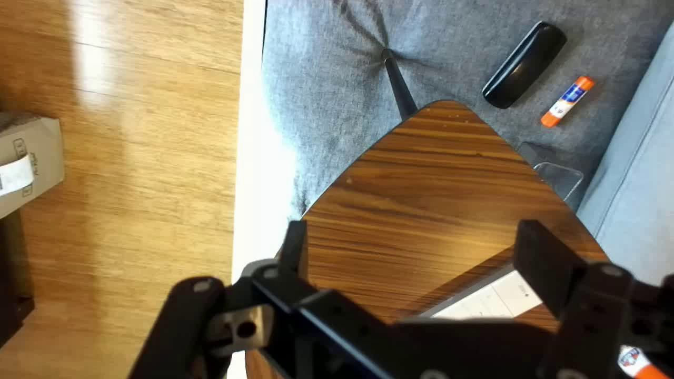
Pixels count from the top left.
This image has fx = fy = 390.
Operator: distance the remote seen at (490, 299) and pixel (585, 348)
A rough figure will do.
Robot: approx 27 cm
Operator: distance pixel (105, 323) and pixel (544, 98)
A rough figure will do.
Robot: approx 168 cm
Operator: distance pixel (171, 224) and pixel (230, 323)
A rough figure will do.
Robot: approx 136 cm
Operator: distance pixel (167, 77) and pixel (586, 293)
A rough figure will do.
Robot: approx 126 cm
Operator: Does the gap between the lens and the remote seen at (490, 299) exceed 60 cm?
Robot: No.
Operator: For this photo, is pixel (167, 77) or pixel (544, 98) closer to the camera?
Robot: Going with pixel (544, 98).
